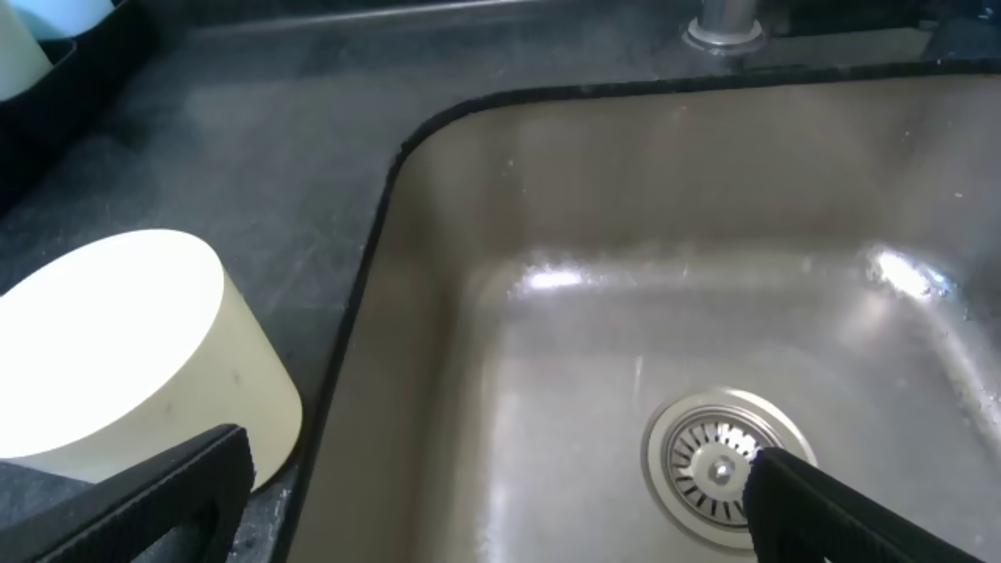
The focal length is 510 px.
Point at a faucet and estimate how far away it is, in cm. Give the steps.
Location: (724, 32)
Opposite edges: (688, 27), (760, 27)
Span in the image = 760 - 688 = 72 px
Physical span: about 4.9 cm
Depth = focal length * physical span / span in the image = 510 * 4.9 / 72 = 34.7 cm
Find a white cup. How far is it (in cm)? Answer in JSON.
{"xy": [141, 362], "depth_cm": 13.9}
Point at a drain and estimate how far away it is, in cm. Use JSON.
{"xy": [713, 429], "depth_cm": 38.6}
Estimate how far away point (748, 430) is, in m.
0.381
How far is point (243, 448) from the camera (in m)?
0.095
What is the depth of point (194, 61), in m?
0.436
